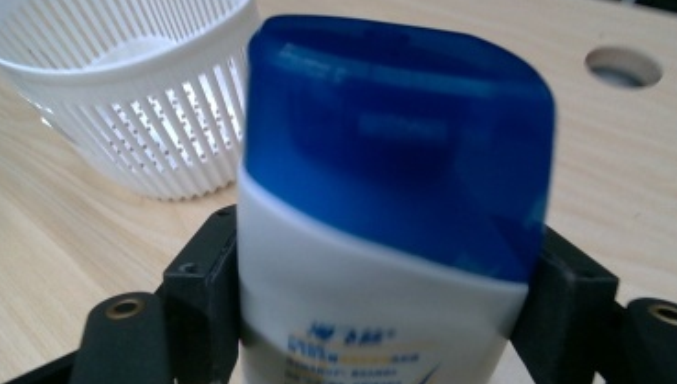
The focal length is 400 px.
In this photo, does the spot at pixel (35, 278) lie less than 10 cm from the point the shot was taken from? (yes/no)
No

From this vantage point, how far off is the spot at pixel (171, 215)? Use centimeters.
Approx. 24.0 cm

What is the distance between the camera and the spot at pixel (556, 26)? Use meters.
Approx. 0.327 m

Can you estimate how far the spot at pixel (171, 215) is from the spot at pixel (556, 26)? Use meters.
Approx. 0.327 m

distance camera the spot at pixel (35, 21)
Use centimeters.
Approx. 24.1 cm

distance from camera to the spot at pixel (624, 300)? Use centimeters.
Approx. 19.3 cm

